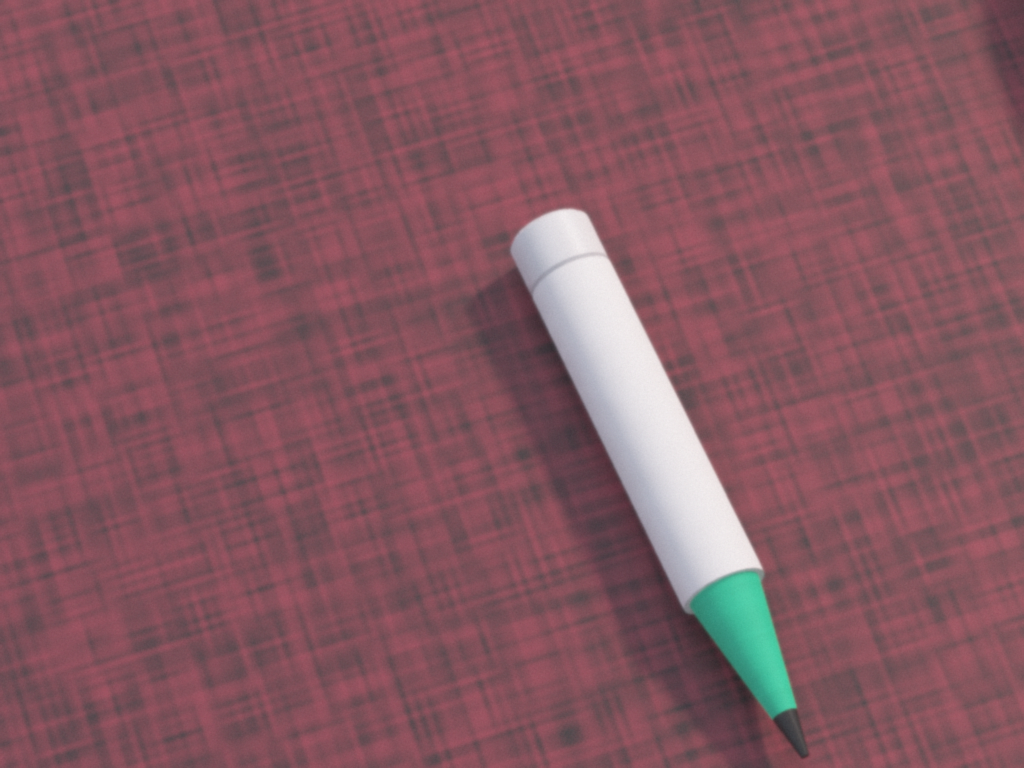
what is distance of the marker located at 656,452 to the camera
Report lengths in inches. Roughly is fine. Approximately 30 inches.
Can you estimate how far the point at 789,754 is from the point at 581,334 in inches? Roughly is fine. It's about 4 inches.
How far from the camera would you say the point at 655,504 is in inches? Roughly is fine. 30 inches from the camera.
